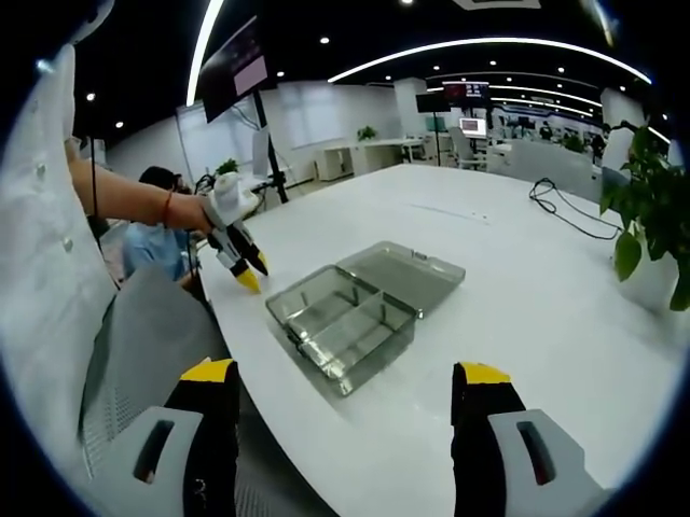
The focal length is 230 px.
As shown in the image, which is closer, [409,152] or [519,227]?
[519,227]

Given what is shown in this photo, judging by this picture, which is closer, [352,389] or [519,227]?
[352,389]

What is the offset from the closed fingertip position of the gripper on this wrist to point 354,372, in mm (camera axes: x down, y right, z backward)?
(38, 4, -66)

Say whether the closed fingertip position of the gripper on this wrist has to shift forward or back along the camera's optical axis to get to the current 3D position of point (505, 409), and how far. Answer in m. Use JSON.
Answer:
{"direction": "back", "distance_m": 0.047}

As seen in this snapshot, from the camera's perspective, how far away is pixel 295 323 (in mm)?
307

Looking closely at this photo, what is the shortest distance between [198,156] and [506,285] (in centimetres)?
529.2

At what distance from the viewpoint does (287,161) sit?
467.2 centimetres

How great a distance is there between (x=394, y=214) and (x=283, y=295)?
394mm

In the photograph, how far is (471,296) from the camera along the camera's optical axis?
287 millimetres

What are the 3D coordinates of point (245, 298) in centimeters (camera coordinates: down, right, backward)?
(6.4, -18.2, -38.1)

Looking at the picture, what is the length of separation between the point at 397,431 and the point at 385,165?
4433 mm

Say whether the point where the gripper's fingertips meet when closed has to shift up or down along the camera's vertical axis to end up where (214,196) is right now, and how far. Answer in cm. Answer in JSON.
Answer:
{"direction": "up", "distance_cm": 16.3}

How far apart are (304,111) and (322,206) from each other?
5.028 metres

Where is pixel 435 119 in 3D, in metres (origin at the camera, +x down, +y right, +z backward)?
(-2.288, 1.411, -2.883)

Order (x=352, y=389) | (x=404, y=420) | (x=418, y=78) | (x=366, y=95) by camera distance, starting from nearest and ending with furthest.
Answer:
(x=404, y=420) → (x=352, y=389) → (x=418, y=78) → (x=366, y=95)

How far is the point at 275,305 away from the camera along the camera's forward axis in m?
0.294

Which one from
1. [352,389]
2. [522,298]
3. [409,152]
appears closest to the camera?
[352,389]

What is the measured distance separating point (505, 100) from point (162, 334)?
763.4 centimetres

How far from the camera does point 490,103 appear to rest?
1714 mm

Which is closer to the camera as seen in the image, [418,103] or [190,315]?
[190,315]

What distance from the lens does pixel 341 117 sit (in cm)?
488.2

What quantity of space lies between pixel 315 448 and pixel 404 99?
253.26 inches

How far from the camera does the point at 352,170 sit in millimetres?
4876

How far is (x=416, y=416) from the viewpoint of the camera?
0.562 ft

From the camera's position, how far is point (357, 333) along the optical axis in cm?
27.6

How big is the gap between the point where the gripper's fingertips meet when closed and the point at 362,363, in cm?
7.6

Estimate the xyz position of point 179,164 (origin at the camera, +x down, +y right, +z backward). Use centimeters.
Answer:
(-208.6, -349.3, -351.2)
